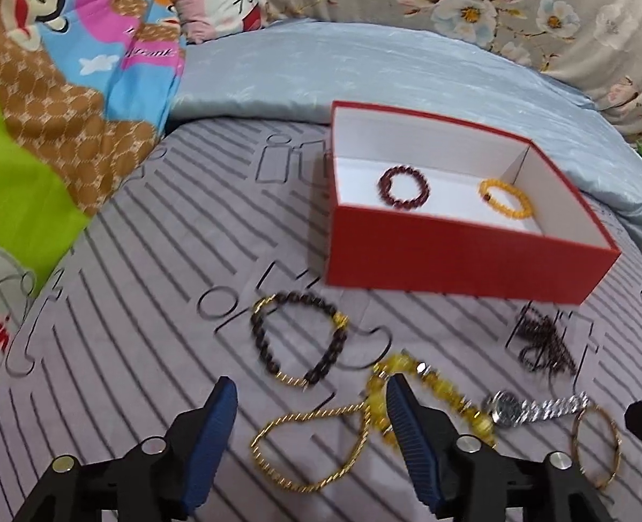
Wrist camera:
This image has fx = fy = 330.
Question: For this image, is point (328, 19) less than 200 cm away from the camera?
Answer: yes

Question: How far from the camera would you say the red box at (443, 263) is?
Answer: about 19.4 cm

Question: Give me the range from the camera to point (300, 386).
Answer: about 16.8 cm

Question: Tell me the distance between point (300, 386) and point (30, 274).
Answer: about 23.0 cm

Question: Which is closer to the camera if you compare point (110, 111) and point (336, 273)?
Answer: point (336, 273)

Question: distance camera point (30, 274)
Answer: about 18.7 cm

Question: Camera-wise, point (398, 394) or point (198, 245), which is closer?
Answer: point (398, 394)

